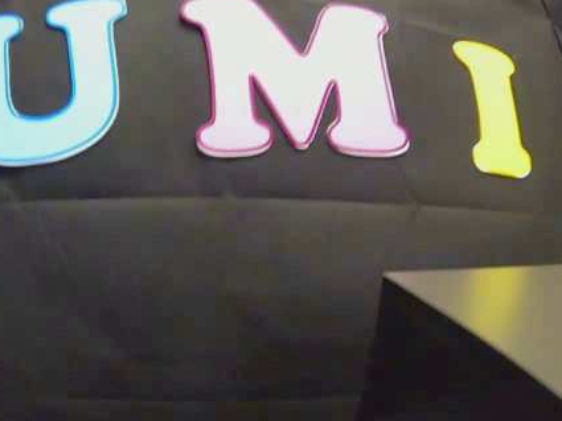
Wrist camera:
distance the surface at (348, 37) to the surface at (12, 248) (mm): 712
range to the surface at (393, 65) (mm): 745
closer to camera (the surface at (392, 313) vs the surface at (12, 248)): surface at (392, 313)
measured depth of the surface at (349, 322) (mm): 723
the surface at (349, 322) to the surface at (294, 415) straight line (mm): 216
